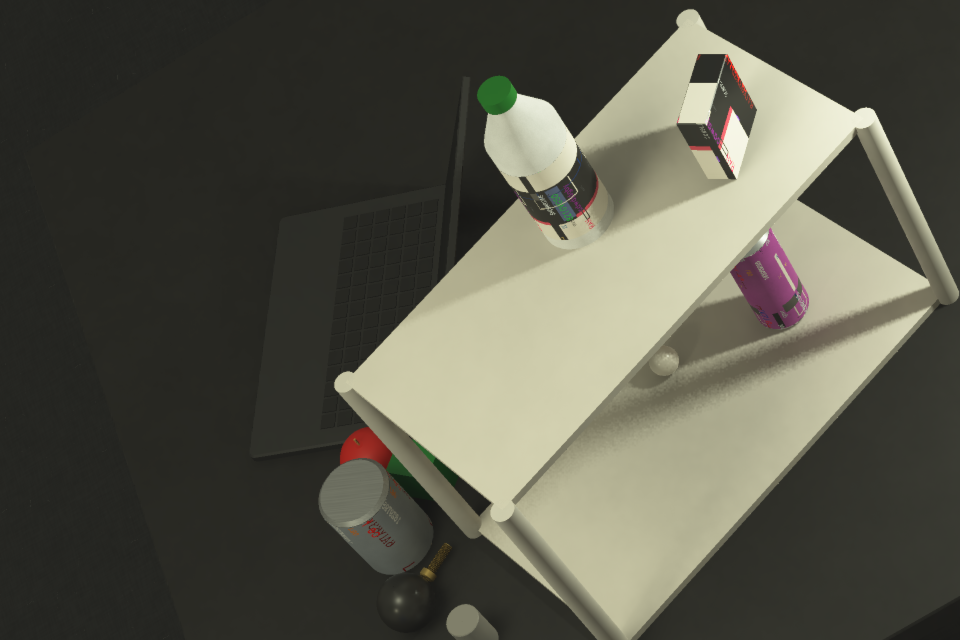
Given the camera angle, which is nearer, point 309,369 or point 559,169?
point 559,169

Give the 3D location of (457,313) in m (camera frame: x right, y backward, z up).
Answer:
(-0.020, -2.106, 0.006)

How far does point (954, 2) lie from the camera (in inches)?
95.90

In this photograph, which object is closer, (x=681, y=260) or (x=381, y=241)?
(x=681, y=260)

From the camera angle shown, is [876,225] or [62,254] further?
[62,254]

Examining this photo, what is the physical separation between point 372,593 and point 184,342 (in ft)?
1.395

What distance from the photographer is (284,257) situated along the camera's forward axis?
8.557 feet

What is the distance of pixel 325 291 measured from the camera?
8.393 ft

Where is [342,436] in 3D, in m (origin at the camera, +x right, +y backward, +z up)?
(-0.139, -2.445, -0.118)

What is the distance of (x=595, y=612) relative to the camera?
83.24 inches

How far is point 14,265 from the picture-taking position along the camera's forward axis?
4.052 m

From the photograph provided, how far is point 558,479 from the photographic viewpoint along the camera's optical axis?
2.314m

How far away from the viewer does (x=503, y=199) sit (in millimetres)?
2541

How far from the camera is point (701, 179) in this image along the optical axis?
6.807 feet

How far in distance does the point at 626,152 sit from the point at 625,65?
0.464 metres

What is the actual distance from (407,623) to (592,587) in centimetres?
17.8

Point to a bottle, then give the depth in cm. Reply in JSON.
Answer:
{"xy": [544, 166], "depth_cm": 200.0}

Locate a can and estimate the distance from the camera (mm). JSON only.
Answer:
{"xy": [376, 516], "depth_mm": 2260}

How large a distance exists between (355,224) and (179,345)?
0.234 meters
